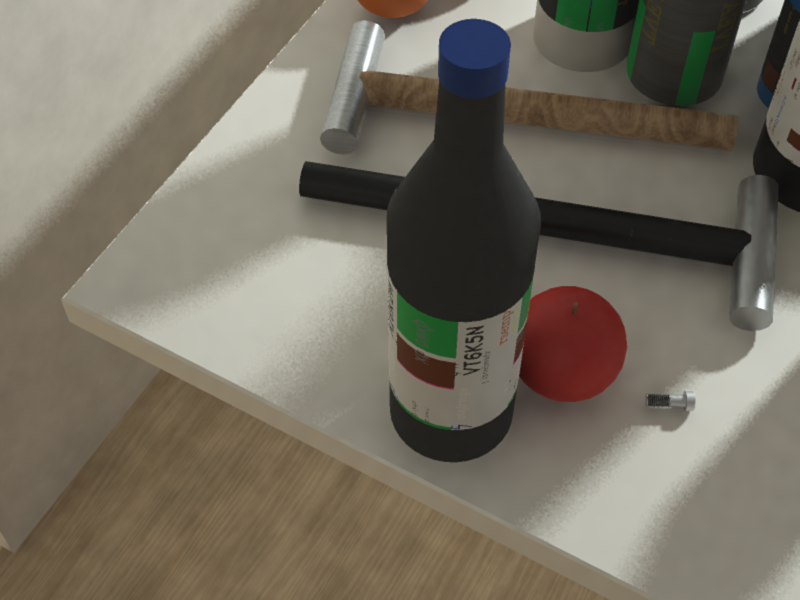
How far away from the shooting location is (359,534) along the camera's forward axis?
1.448 meters

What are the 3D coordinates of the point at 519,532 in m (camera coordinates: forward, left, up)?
(0.715, -0.069, -0.134)

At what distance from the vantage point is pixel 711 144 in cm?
86.8

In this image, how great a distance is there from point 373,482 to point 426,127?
27.04 inches

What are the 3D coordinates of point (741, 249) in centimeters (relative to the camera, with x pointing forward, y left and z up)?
(80.2, -22.1, 3.3)

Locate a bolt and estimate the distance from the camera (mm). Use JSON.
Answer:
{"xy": [672, 400], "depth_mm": 752}

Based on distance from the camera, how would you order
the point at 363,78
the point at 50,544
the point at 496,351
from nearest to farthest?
the point at 496,351, the point at 363,78, the point at 50,544

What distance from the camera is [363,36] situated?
0.910 meters

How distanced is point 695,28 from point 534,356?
273mm

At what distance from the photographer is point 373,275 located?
81.8cm

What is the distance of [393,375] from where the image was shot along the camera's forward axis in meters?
0.703

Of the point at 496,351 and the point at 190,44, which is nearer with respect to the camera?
the point at 496,351

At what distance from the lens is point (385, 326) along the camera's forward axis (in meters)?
0.795

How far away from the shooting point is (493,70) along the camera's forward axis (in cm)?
50.9

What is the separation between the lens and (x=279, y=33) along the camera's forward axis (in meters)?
1.489

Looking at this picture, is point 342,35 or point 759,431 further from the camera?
point 342,35

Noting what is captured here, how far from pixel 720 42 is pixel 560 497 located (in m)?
0.344

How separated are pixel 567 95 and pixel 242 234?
251 mm
